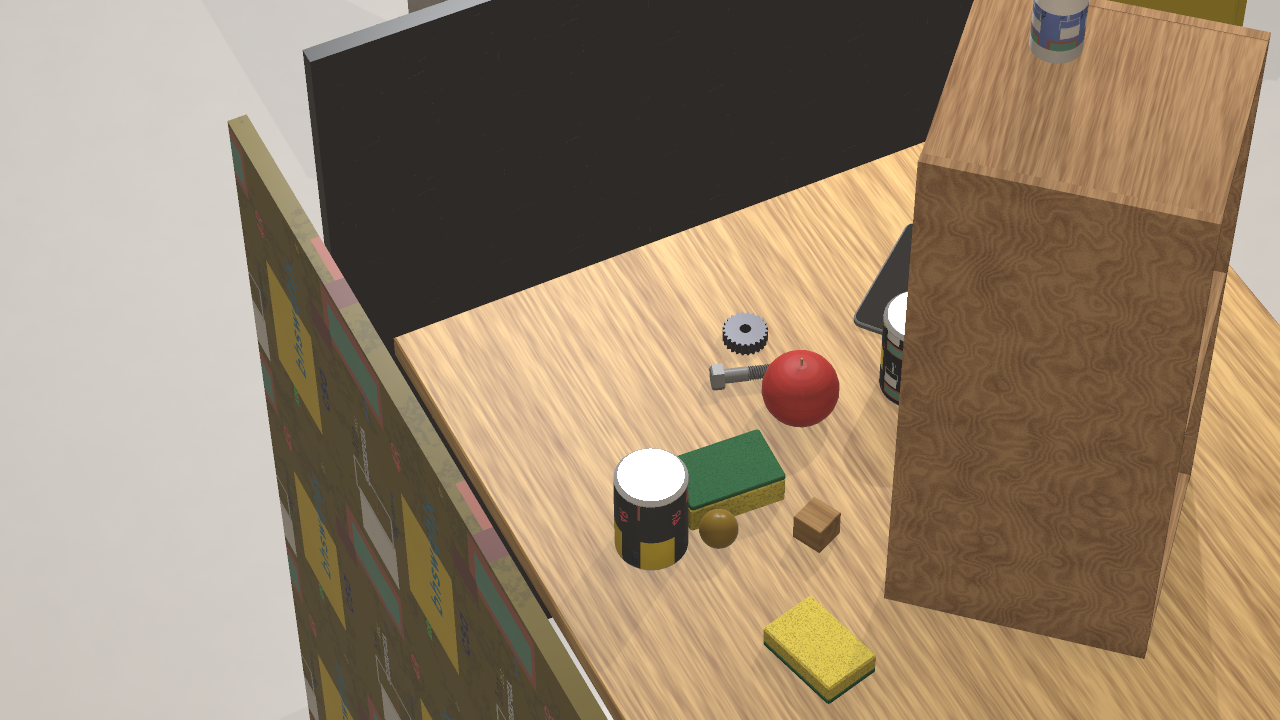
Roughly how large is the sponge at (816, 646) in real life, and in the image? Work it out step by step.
Physical size ≈ 10.2 cm
Endpoints: (782, 615), (856, 684)
Size in the image = √((856 − 782)² + (684 − 615)²) = 101 px
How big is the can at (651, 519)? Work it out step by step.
Physical size ≈ 12.5 cm
Endpoints: (651, 448), (651, 569)
Size in the image = 569 − 448 = 121 px
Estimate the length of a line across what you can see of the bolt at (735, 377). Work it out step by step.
Physical size ≈ 5.6 cm
Endpoints: (710, 377), (762, 377)
Size in the image = 762 − 710 = 52 px
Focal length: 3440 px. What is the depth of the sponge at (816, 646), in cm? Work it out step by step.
Distance = focal length × physical size ÷ size in the image = 3440 × 10.2 ÷ 101 = 347.4 cm
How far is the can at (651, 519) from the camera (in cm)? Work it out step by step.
Distance = focal length × physical size ÷ size in the image = 3440 × 12.5 ÷ 121 = 355.4 cm
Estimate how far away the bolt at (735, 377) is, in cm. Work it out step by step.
Distance = focal length × physical size ÷ size in the image = 3440 × 5.6 ÷ 52 = 370.5 cm
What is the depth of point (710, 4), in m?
3.729
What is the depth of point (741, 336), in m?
3.617
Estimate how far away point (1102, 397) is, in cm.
309.6
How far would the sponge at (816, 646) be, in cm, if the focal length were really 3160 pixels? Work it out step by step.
Distance = focal length × physical size ÷ size in the image = 3160 × 10.2 ÷ 101 = 319.1 cm
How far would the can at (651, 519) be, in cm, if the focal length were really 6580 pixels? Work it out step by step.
Distance = focal length × physical size ÷ size in the image = 6580 × 12.5 ÷ 121 = 679.8 cm
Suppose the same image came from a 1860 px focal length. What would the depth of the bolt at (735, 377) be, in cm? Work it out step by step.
Distance = focal length × physical size ÷ size in the image = 1860 × 5.6 ÷ 52 = 200.3 cm
